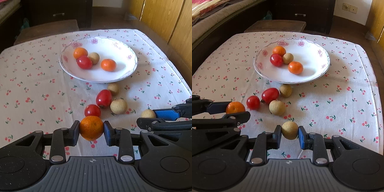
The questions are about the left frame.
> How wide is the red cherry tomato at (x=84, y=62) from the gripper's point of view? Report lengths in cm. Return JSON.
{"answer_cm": 3.0}
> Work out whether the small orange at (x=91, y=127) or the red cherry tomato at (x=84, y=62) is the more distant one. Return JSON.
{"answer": "red cherry tomato"}
